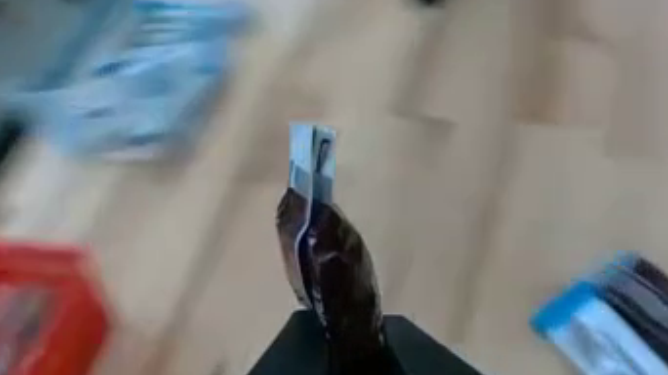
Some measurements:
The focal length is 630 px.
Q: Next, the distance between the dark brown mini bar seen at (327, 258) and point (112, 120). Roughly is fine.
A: Around 43 cm.
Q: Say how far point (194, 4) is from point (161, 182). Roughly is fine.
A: Around 19 cm.
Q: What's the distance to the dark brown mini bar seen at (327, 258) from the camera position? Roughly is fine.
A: Around 9 cm.
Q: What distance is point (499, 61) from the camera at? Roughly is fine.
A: Around 44 cm.
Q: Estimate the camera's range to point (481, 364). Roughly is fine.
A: Around 31 cm.
